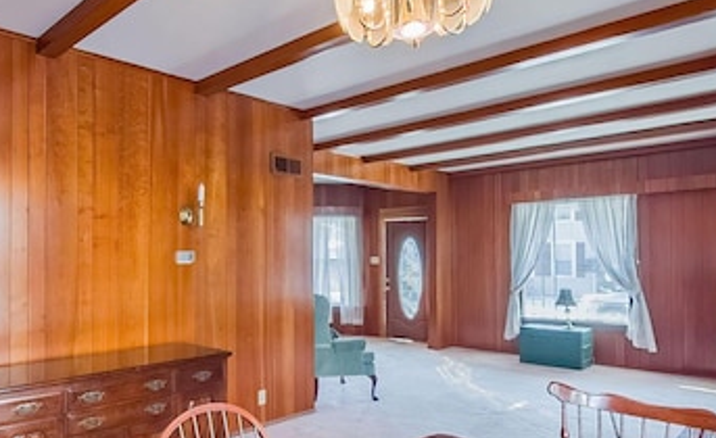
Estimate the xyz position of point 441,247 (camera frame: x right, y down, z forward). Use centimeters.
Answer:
(114, 44, 870)

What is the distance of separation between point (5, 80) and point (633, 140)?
6.11 m

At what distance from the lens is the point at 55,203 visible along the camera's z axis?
9.74 feet

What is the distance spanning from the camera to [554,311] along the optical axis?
26.7 ft

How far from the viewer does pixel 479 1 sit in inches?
67.4

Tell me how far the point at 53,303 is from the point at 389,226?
22.2ft

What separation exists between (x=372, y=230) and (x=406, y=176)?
5.27 feet

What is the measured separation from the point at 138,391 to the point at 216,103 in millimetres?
2246

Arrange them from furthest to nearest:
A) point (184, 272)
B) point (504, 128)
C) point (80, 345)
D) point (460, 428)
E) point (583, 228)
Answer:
point (583, 228), point (504, 128), point (460, 428), point (184, 272), point (80, 345)

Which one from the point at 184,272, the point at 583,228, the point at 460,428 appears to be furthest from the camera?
the point at 583,228

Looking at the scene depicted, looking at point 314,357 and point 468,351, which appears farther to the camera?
point 468,351

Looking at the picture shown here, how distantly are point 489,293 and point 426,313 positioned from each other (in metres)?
0.96

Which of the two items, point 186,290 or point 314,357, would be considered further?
point 314,357

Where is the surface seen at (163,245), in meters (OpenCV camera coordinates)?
(-1.35, 0.18, 3.62)

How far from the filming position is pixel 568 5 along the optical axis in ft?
10.3

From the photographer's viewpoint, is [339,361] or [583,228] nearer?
[339,361]

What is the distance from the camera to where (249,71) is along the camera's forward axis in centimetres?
359

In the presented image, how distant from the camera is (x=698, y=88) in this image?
4.93 meters

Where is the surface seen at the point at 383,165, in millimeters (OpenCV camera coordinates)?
(248, -685, 7555)

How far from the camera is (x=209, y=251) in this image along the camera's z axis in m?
3.96

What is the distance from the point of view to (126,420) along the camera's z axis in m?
2.72

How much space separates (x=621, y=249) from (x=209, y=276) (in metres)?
5.55

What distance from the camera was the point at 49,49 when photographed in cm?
286
